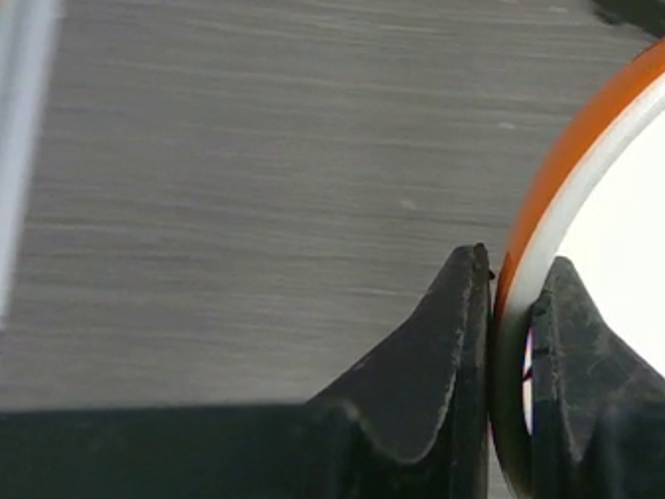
How far is the point at (482, 200) located from the point at (557, 217)?
A) 86.3 cm
B) 23.2 cm
C) 55.7 cm
D) 35.9 cm
D) 35.9 cm
How far is the point at (277, 271) located from the point at (79, 474)?
A) 45.6 cm
B) 18.1 cm
C) 28.7 cm
A) 45.6 cm
How far is the point at (20, 0) located from the point at (600, 442)?
A) 57.3 cm
B) 31.0 cm
C) 16.8 cm
D) 9.1 cm
A) 57.3 cm
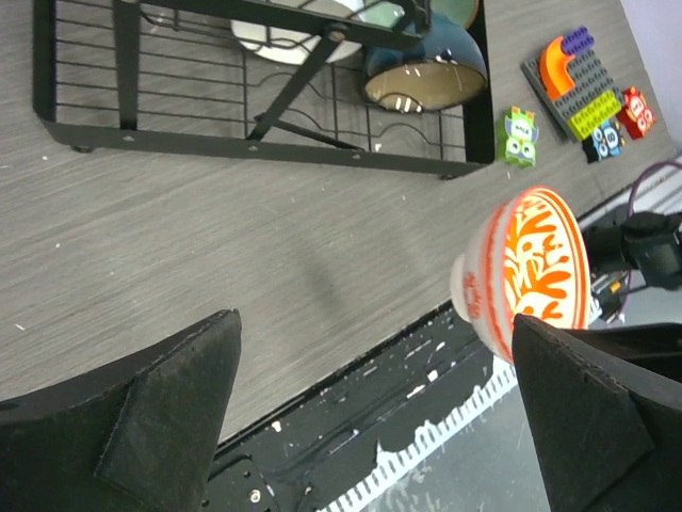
How far is the point at (663, 338) located from the point at (223, 254)?
A) 55.5 cm
B) 35.8 cm
B) 35.8 cm
How far is the point at (329, 109) located from the point at (437, 428)?
A) 36.8 cm
B) 24.7 cm
A) 36.8 cm
How far is the point at (318, 181) located from the point at (470, 114)?
A) 40.0 cm
B) 19.3 cm
B) 19.3 cm
